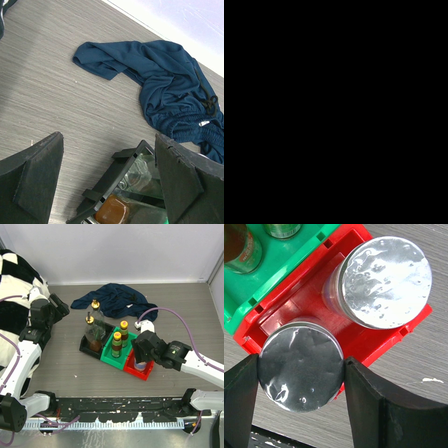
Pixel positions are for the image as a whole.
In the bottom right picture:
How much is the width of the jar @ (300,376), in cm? 5.5
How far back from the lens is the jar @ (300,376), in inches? 5.3
